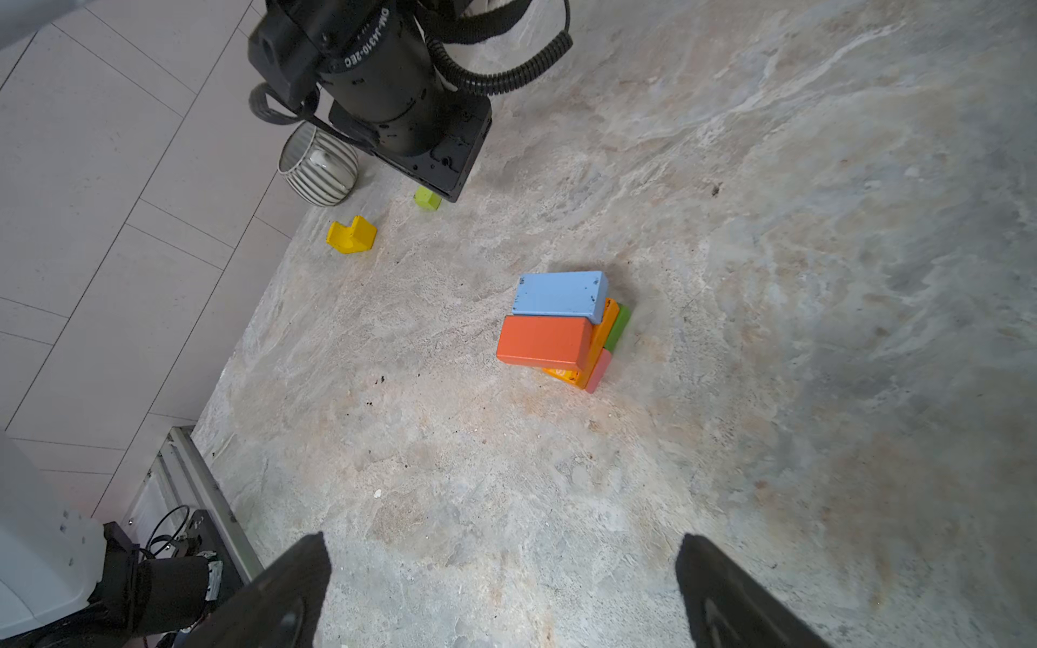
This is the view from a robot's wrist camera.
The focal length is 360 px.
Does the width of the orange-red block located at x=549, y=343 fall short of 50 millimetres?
Yes.
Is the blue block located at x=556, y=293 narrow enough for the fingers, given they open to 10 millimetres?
No.
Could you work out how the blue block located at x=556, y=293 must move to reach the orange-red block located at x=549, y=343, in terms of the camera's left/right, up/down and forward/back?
Left 6 millimetres, down 31 millimetres and back 9 millimetres.
